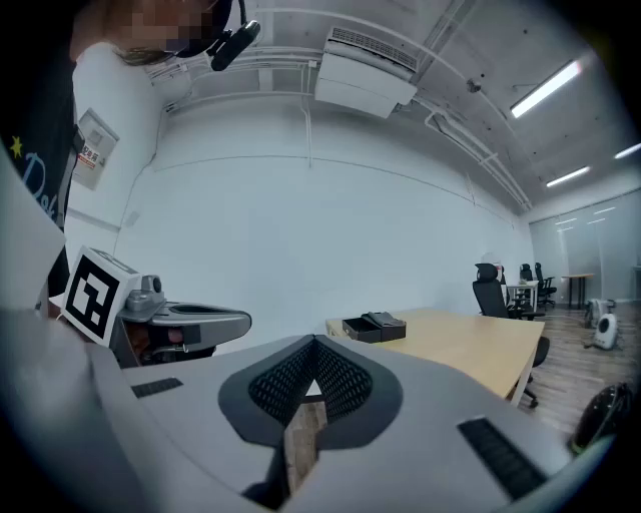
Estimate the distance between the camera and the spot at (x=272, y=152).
116 cm
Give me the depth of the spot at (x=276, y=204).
111 cm
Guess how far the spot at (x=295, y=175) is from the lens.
117 cm
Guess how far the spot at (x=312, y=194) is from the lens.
117 cm
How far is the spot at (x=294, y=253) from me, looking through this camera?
110 cm
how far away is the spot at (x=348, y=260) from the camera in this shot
116 cm
